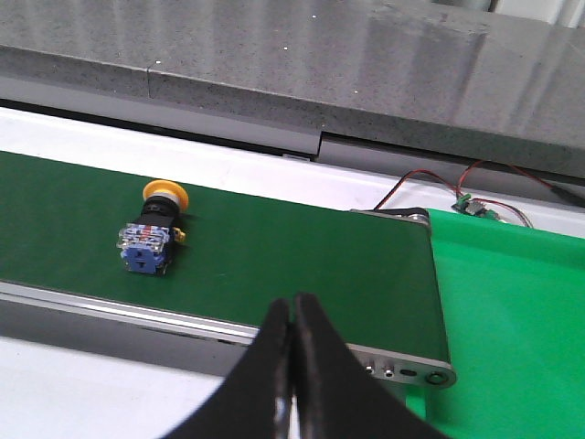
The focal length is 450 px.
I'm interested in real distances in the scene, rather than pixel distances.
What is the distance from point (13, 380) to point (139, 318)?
0.358 feet

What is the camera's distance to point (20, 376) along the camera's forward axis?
337mm

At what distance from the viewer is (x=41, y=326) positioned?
34.7cm

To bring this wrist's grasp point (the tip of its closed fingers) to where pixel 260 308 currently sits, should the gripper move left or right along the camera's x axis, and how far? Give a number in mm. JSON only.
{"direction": "left", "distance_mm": 24}

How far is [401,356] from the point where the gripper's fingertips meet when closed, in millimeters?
217

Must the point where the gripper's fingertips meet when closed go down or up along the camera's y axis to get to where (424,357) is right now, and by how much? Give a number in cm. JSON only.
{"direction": "down", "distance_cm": 7.0}

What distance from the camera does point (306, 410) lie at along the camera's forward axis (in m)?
0.079

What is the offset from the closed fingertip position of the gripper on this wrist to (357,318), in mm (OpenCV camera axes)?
(47, 49, 214)

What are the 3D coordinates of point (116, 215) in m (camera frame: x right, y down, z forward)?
(-0.147, 0.006, 0.385)

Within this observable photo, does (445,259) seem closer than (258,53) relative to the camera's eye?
Yes

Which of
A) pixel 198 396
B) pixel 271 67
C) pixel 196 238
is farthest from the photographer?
pixel 271 67

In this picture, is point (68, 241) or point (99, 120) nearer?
point (68, 241)

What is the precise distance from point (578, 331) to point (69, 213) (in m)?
0.472

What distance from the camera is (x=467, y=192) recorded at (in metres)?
0.594

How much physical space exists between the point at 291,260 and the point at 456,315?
0.176 metres

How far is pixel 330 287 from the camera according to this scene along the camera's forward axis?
0.351m

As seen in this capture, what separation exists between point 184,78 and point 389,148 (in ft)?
0.901

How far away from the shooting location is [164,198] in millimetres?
369

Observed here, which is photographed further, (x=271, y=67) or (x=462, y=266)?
(x=271, y=67)

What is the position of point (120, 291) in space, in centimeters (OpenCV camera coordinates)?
(-12.2, 5.9, 32.6)

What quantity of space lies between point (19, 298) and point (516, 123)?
0.558 metres

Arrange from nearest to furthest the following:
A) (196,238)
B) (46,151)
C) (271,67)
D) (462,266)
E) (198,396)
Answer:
(198,396)
(196,238)
(462,266)
(46,151)
(271,67)

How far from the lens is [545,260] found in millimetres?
497

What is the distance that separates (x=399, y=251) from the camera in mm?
391

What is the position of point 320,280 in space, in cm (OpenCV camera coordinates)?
(2.4, 5.6, 35.5)

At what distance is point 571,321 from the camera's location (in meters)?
0.437

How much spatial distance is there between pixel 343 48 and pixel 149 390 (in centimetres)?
56.0
